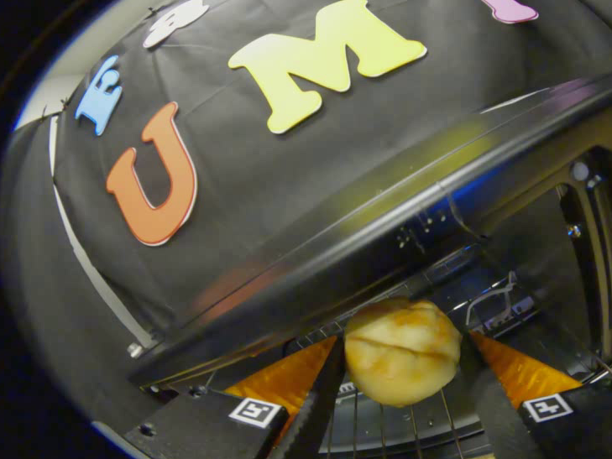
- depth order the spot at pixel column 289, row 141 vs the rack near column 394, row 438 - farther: The spot at pixel column 289, row 141
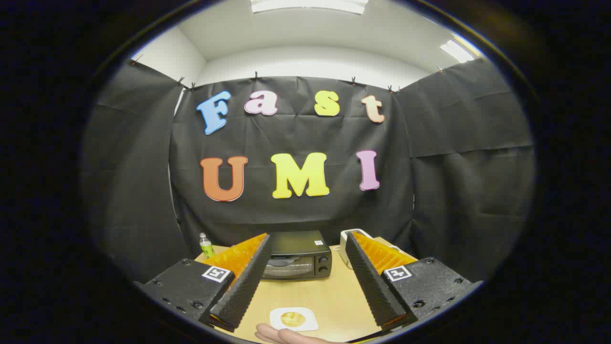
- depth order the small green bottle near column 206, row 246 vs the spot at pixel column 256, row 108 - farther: The spot at pixel column 256, row 108
